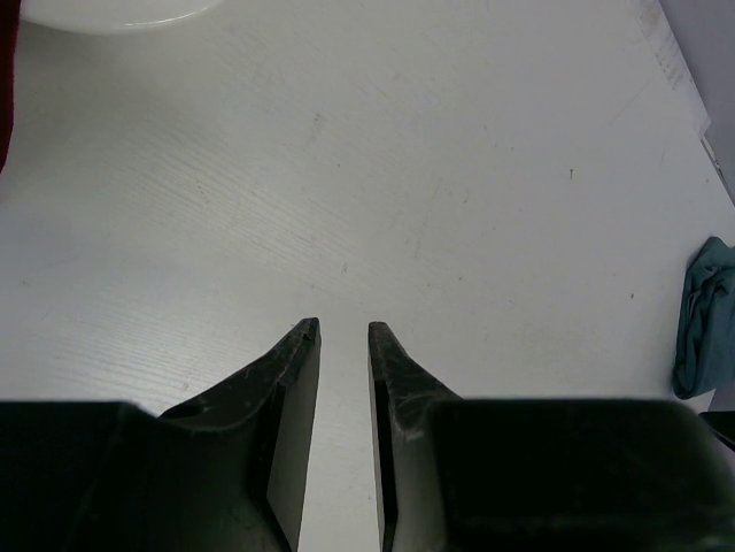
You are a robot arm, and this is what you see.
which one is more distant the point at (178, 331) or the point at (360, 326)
Farther: the point at (360, 326)

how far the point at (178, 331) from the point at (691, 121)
Roughly 619 mm.

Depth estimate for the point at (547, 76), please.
I'd estimate 385 mm.

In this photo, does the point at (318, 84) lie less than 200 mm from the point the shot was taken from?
Nope.

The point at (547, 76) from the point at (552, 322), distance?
I'd say 233 mm.

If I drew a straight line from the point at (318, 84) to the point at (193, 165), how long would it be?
Straight line: 92 mm.

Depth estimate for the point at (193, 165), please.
The depth is 247 mm.

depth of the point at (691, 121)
Estimated at 539 mm.

